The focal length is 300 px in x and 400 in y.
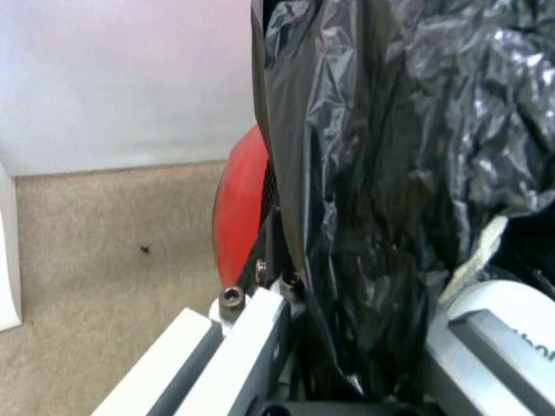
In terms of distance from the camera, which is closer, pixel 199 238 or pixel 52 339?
pixel 52 339

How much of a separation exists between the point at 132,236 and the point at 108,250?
0.108ft

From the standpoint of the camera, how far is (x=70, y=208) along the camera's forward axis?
0.407 metres

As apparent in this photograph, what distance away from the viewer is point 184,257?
452 millimetres

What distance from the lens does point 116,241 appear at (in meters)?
0.420

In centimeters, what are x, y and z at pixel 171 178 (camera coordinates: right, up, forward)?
(-17.0, 3.6, 47.9)

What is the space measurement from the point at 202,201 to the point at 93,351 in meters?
0.216

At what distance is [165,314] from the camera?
415mm

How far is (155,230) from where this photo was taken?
44.8 centimetres

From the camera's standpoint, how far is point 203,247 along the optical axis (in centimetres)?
46.8

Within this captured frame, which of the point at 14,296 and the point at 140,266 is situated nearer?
the point at 14,296

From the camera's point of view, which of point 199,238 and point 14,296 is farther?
point 199,238

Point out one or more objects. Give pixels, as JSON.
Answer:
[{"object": "crinkly black bag", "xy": [413, 139]}]

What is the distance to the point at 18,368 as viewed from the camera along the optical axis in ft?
1.097

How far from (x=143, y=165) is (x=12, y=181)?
0.153 meters

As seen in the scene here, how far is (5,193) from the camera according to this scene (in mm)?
344

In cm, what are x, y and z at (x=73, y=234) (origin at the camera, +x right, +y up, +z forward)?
(-27.4, -2.7, 40.0)

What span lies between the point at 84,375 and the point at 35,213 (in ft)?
0.564
